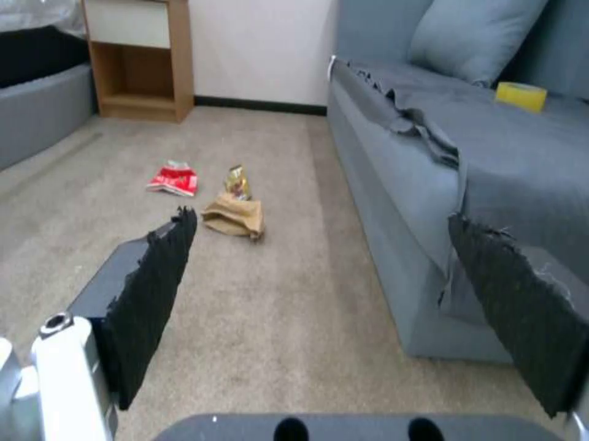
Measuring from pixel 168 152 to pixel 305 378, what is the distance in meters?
0.987

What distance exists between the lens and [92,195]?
942 mm

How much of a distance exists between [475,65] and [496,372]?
31.85 inches

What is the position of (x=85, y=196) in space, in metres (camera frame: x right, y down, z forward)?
(-0.661, -0.057, 0.932)

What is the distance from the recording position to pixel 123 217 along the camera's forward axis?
86.5cm

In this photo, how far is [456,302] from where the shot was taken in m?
0.447

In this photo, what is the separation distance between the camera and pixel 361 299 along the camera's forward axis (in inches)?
27.64

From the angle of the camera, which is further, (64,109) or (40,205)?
(64,109)

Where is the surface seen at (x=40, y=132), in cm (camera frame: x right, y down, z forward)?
(-96.6, -25.0, 112.2)

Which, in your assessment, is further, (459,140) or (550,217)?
(459,140)

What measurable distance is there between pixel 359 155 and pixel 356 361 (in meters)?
0.527

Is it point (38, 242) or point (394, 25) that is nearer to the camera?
point (38, 242)

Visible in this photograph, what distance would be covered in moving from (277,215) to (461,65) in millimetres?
798

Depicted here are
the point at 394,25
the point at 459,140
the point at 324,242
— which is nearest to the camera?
the point at 459,140

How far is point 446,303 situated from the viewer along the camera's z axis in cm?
45.2

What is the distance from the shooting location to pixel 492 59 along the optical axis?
3.321 feet

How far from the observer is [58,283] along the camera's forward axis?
0.653 metres

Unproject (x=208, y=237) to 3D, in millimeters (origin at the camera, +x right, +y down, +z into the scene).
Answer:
(-244, 35, 832)

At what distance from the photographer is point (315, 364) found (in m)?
0.565

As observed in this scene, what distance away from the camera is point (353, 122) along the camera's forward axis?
96.8cm

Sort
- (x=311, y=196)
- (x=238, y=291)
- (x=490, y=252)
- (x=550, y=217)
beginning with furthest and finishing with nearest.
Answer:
(x=311, y=196)
(x=238, y=291)
(x=550, y=217)
(x=490, y=252)

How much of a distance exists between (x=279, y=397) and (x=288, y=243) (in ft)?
1.239

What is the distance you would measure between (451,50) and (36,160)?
157.9 centimetres
